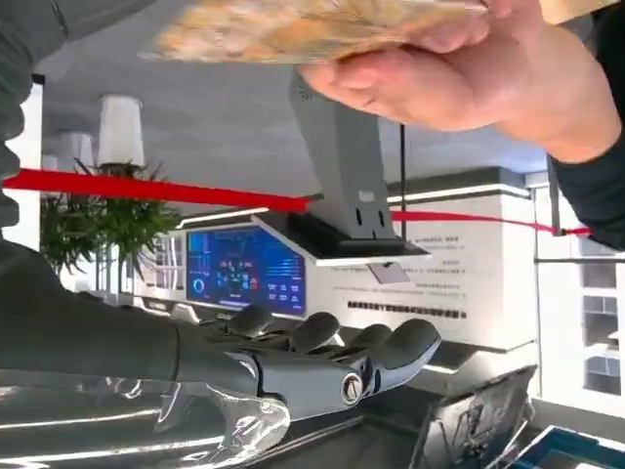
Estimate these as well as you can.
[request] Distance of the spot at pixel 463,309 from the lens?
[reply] Approx. 5.90 metres.
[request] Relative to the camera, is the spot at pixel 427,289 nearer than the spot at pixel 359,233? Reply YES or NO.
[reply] NO.
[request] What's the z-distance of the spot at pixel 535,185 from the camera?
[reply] Approx. 6.03 metres.
